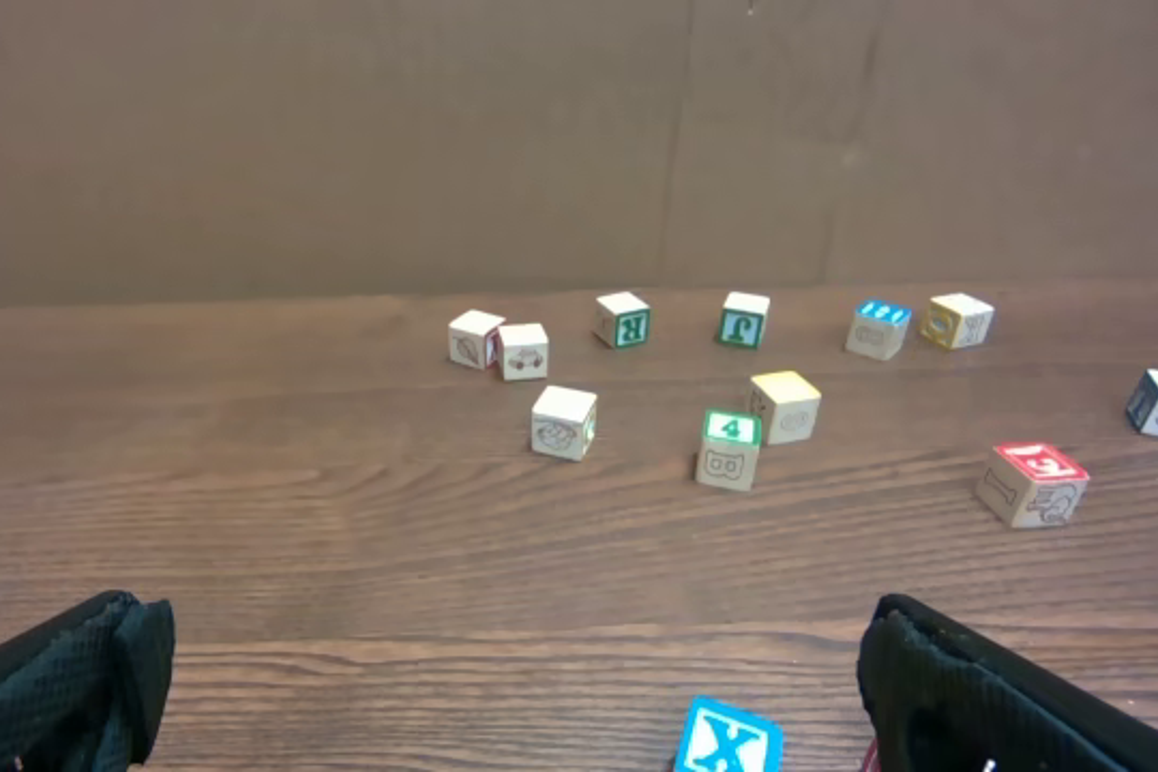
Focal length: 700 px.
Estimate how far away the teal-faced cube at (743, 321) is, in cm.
52.8
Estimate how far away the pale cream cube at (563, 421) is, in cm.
40.3
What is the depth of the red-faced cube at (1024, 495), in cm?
36.2
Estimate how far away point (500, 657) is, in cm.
28.8
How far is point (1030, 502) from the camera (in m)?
0.338
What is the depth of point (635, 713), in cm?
26.5
